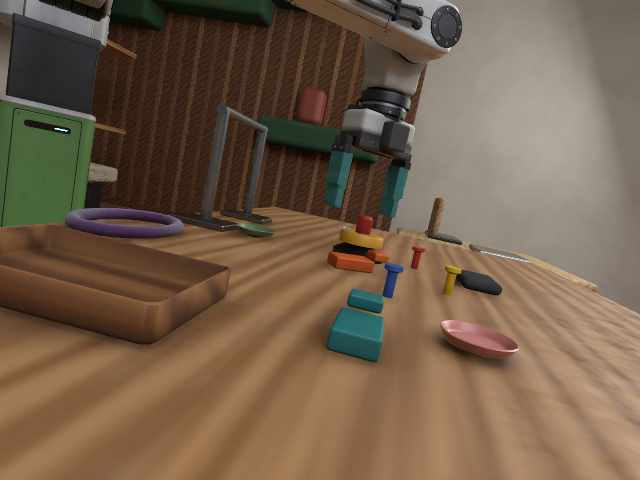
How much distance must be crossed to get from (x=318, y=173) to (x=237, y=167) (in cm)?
66.1

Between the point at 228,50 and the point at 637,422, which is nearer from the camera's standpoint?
the point at 637,422

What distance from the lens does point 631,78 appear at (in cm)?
331.1

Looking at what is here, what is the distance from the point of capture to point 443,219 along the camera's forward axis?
3668mm

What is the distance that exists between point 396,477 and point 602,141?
399.2cm

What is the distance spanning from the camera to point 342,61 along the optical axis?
3.188m

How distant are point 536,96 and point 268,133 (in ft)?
7.153

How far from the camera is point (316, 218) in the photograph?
1339 mm

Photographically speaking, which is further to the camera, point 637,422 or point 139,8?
point 139,8

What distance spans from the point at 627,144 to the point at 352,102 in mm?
2196

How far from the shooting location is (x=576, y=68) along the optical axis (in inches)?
132.78

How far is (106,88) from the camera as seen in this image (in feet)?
11.664

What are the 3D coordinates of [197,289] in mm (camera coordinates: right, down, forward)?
(-86, 35, 302)

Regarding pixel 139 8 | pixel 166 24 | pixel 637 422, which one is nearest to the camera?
pixel 637 422

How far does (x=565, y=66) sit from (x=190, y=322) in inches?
156.00

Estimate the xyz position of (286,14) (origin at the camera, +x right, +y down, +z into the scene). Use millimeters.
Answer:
(-253, -1703, 3229)

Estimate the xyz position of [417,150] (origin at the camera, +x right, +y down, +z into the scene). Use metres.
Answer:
(0.833, -0.764, 3.652)

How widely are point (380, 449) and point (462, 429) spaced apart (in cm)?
6.0

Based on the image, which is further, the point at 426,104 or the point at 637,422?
the point at 426,104

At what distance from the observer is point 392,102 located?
1.859 ft

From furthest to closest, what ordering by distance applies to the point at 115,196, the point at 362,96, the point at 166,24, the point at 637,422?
the point at 115,196, the point at 166,24, the point at 362,96, the point at 637,422

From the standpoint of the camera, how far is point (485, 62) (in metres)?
3.488

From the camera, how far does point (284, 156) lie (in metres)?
3.322
